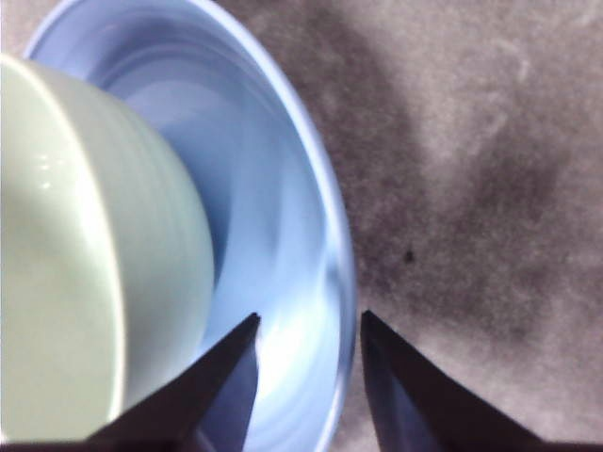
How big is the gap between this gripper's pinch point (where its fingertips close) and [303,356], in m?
0.025

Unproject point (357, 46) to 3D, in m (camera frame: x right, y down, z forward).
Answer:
(0.014, -0.052, 0.125)

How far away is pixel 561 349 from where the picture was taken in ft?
0.349

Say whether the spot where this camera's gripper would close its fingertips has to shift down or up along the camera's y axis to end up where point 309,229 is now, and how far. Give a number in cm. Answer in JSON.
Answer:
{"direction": "up", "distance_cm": 2.8}

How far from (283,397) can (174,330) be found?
0.175ft

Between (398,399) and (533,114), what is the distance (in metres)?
0.074

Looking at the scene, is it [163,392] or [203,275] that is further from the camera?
[203,275]

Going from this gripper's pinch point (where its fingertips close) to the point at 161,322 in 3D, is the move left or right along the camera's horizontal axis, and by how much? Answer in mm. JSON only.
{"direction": "left", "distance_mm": 39}

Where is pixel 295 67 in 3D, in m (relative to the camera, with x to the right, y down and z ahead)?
(-0.004, -0.051, 0.137)

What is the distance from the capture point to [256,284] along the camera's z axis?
15.1cm

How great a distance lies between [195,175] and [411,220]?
0.083 metres

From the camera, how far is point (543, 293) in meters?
0.107

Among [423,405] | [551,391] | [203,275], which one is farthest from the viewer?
[203,275]

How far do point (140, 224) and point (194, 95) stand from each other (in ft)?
0.222

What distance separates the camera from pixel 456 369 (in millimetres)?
122

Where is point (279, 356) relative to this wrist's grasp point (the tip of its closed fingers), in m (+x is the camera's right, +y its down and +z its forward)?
(-0.011, 0.017, 0.027)

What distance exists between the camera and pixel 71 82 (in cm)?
11.5

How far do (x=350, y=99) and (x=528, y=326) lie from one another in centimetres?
8.0

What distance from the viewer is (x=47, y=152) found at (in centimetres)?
17.6

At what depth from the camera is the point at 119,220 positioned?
9.9cm

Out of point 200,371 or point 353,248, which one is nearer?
point 200,371

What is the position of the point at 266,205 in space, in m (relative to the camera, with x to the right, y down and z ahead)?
(-0.014, -0.006, 0.143)

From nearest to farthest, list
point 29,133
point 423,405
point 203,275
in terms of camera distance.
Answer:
point 423,405
point 203,275
point 29,133

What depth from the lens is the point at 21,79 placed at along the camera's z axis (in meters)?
0.117

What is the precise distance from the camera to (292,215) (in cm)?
13.6

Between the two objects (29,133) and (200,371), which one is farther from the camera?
(29,133)

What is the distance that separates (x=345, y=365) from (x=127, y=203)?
0.224 ft
